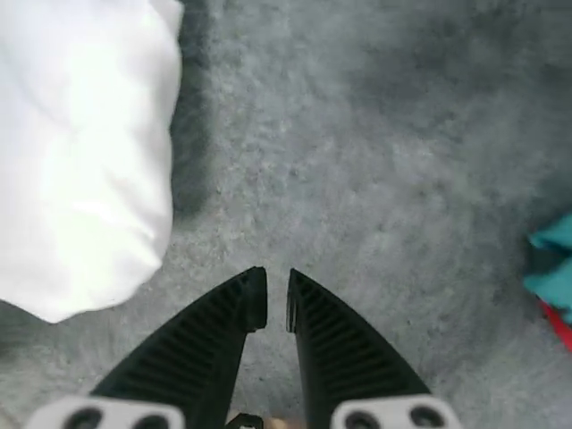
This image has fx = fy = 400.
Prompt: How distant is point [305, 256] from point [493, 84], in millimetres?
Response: 119 millimetres.

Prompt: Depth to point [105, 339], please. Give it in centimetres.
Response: 24.3 centimetres.

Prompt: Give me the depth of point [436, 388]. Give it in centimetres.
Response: 25.6 centimetres.

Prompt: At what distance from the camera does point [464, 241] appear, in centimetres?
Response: 20.9 centimetres.

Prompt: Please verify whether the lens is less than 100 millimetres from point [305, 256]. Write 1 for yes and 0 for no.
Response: 0

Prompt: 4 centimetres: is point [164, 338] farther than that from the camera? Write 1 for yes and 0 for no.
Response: 1

